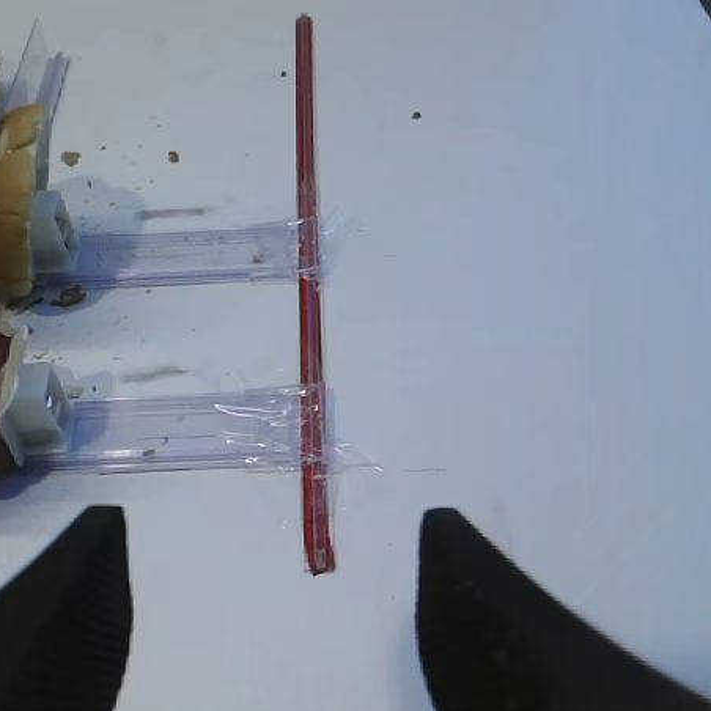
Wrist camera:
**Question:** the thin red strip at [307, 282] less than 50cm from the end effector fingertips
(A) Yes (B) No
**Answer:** A

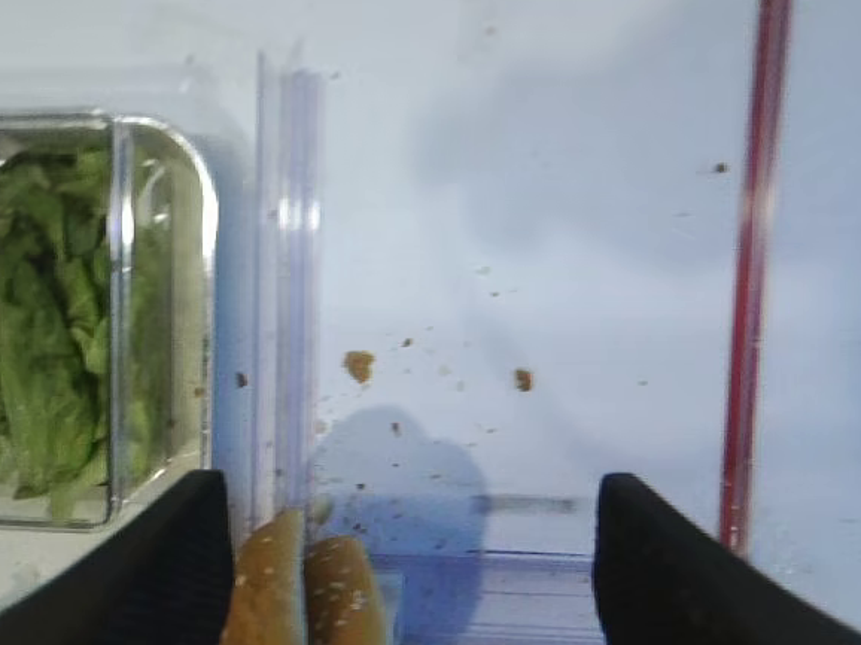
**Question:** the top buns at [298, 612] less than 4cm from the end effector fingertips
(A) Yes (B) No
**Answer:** B

